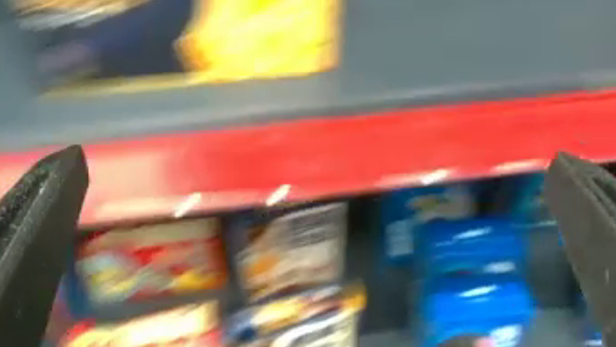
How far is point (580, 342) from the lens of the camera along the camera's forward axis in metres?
0.65

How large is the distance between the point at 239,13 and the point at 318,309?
0.30 meters

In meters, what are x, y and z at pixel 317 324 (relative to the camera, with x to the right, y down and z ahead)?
(0.007, 0.130, 0.511)

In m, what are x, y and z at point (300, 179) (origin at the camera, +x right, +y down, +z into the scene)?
(-0.005, 0.003, 0.315)

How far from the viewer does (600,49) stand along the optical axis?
347mm

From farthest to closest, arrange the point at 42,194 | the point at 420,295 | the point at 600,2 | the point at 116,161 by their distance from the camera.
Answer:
the point at 420,295
the point at 600,2
the point at 116,161
the point at 42,194

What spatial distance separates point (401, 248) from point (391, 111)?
0.40 metres

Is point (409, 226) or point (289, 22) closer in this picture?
point (289, 22)

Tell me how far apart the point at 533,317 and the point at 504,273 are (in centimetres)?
13.0

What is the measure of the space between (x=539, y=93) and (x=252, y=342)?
316mm

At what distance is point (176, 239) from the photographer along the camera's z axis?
2.080ft

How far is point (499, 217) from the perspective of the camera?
64.3 cm

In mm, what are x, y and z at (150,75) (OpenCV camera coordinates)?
(-86, -53, 319)

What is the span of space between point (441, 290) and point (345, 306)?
0.10m

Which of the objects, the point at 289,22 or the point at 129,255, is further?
the point at 129,255

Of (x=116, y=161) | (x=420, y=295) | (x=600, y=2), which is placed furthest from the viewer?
(x=420, y=295)

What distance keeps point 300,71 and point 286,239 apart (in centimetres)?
31.5

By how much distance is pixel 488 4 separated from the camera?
1.255ft

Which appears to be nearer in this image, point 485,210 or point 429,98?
point 429,98

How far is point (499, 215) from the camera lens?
0.64 m

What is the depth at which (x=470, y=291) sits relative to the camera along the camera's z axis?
553 mm

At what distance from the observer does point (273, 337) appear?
0.51 metres

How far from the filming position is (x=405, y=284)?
27.43 inches
